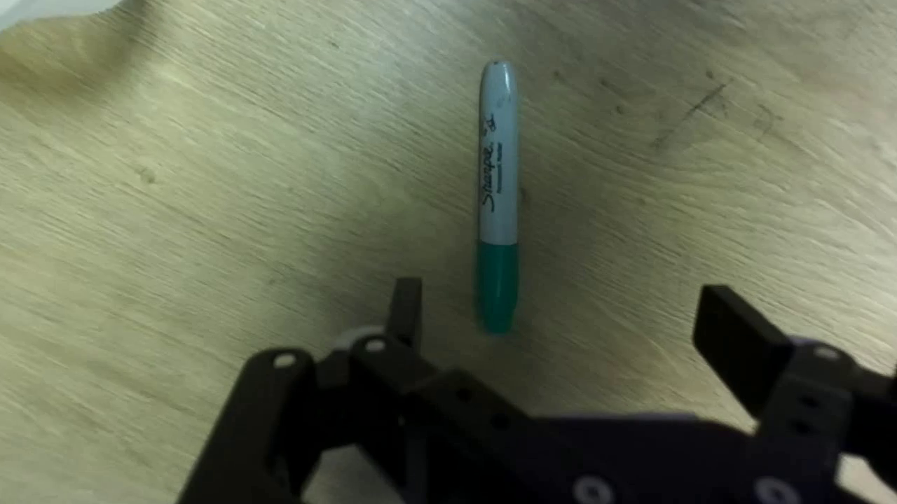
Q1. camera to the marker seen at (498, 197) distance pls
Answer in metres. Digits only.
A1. 0.255

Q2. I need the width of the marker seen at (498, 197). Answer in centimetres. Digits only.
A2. 2.0

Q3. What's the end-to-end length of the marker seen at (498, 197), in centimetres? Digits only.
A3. 14.0

